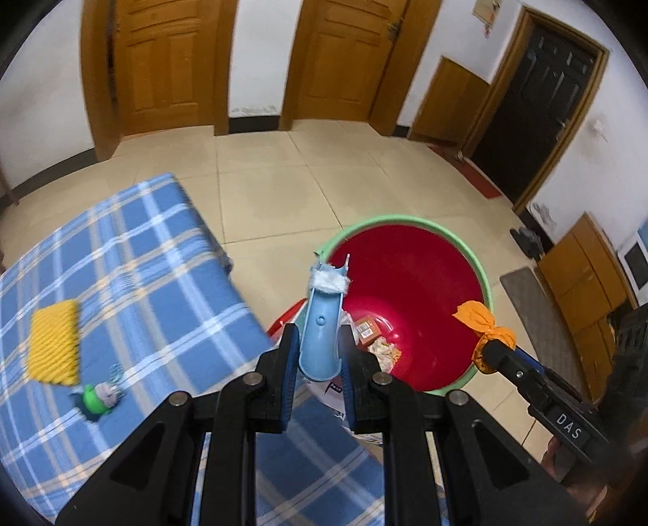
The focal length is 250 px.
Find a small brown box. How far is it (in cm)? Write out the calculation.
Location: (367, 327)
Edges: (360, 318), (372, 341)
Apparent size = sqrt((372 - 360)^2 + (341 - 318)^2) = 26 px
Actual size ≈ 4.8 cm
Distance = focal length * actual size / apparent size = 250 * 4.8 / 26 = 46.2 cm
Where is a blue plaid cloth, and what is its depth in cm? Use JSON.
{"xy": [142, 265], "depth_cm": 20.1}
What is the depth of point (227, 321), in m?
0.191
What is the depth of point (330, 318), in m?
0.127
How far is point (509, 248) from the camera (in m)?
1.337
